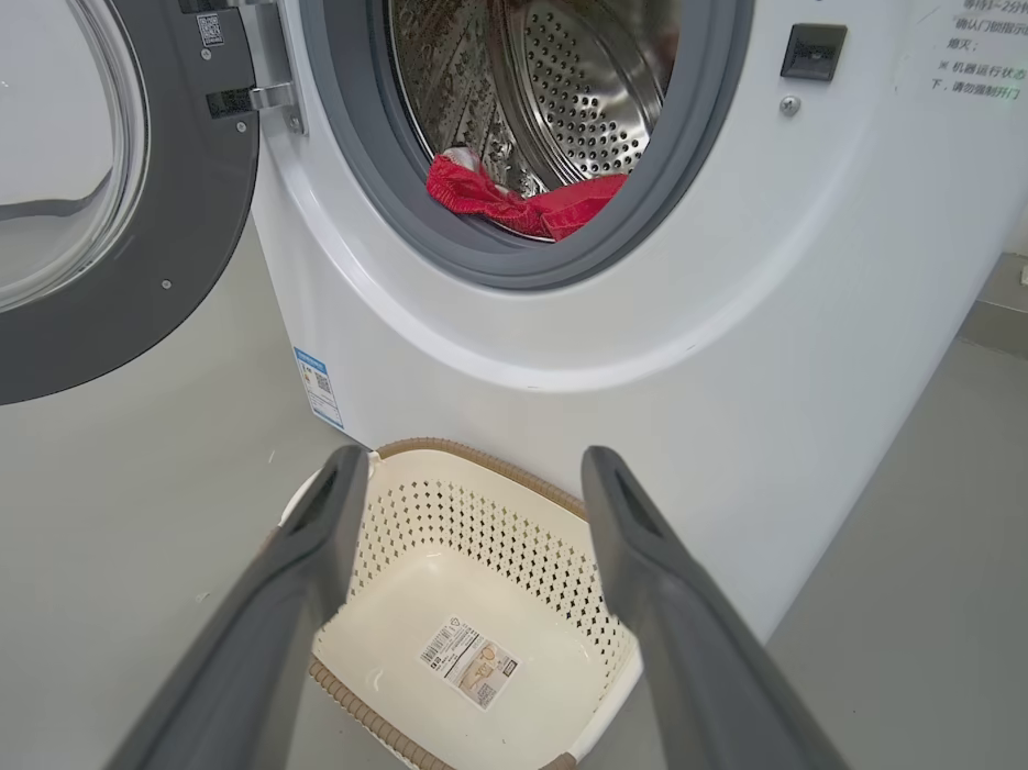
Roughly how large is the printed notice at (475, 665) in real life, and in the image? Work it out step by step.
Physical size ~ 8.4 cm
Edges: (435, 633), (504, 688)
Size in the image = sqrt((504 - 435)**2 + (688 - 633)**2) = 88 px
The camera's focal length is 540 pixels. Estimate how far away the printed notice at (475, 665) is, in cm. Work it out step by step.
Distance = focal length * physical size / size in the image = 540 * 8.4 / 88 = 51.5 cm
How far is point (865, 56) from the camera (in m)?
0.221
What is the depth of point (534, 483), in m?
0.495
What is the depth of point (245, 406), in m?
0.874
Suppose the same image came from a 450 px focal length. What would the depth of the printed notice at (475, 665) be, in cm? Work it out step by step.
Distance = focal length * physical size / size in the image = 450 * 8.4 / 88 = 43.0 cm
